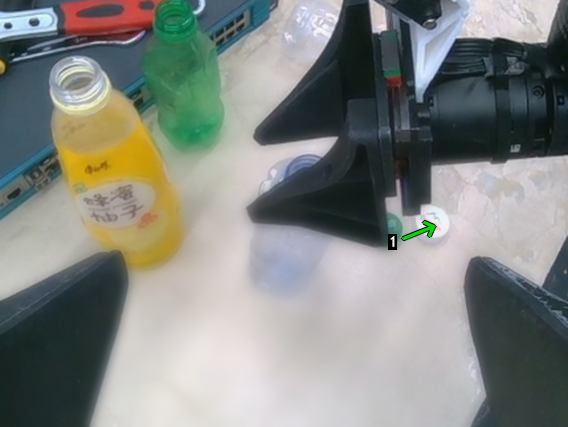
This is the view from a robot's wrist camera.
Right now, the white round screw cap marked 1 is 37.9 centimeters from the gripper tips.
